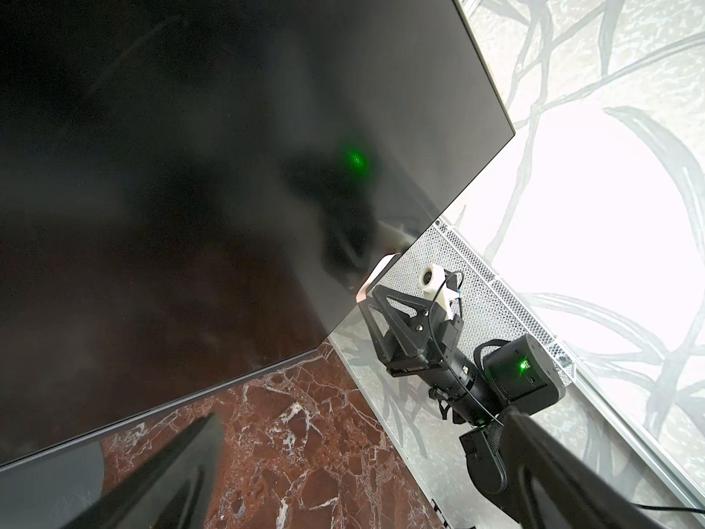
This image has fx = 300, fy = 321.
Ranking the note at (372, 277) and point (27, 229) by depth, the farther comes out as the note at (372, 277).
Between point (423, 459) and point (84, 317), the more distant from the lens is point (423, 459).
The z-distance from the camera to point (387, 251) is 310 mm.
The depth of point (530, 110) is 537 mm.
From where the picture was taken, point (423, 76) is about 152 mm away.
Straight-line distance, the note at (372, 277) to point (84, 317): 248 mm.
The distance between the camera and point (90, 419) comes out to 218 mm.
